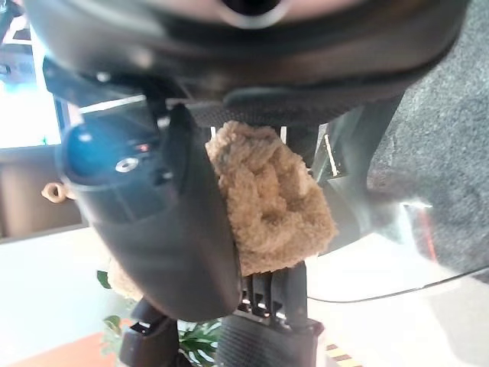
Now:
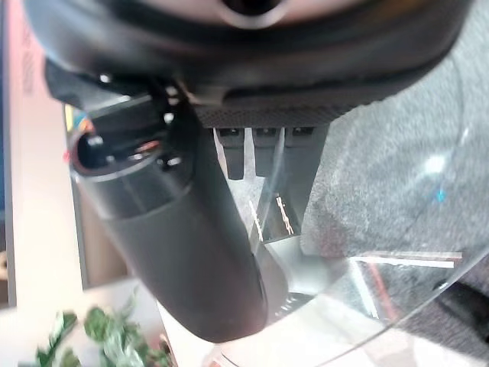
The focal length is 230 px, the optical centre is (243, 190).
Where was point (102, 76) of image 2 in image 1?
on the gripper
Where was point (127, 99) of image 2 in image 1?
moved
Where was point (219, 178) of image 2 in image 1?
on the gripper
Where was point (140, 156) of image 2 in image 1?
moved
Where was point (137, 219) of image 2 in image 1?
on the gripper
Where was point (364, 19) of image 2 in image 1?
on the gripper
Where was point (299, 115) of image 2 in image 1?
on the gripper
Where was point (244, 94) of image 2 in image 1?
on the gripper
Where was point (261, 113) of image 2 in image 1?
on the gripper
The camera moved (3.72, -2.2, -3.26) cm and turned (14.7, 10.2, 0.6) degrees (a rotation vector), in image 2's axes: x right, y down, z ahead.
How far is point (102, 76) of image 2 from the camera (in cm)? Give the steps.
Match in image 1: it moves with the camera, so can't triangulate
Estimated depth ≈ 5.2 cm
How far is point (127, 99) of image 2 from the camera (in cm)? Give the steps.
Match in image 1: it moved, so can't triangulate
Estimated depth ≈ 5.4 cm
